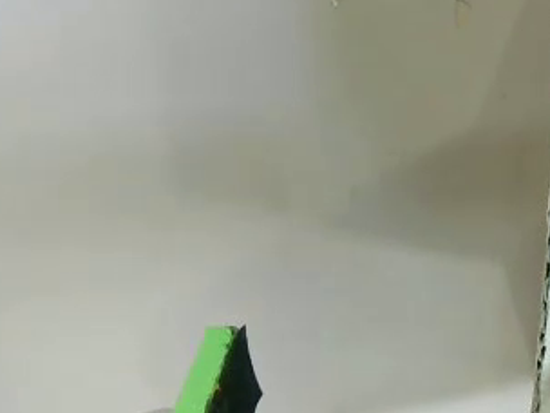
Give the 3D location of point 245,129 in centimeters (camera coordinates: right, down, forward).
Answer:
(-1.2, -2.9, 24.8)

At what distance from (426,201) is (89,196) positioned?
0.456ft

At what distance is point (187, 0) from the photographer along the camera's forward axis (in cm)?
22.7

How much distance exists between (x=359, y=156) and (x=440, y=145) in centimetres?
3.6

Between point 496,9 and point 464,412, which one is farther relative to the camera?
point 464,412

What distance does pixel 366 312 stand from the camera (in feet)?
0.942

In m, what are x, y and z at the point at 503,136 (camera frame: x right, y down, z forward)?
(0.099, -0.030, 0.270)

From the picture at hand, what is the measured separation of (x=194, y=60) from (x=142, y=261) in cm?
8.2

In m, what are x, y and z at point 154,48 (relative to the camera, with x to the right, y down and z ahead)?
(-0.045, -0.056, 0.231)

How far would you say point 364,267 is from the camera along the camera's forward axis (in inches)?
10.98

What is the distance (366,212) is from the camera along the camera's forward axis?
0.885 feet

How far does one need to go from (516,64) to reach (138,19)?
0.514ft

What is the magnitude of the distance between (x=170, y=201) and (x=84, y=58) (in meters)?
0.064

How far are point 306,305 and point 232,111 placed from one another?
0.090m

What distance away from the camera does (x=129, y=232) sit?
253 millimetres

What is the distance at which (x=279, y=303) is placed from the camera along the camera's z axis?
27.7 centimetres

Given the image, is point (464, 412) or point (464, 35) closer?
point (464, 35)

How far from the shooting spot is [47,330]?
26.1cm

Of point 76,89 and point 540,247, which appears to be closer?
point 76,89

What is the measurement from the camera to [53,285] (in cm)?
25.4

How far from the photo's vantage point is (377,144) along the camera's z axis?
260 millimetres
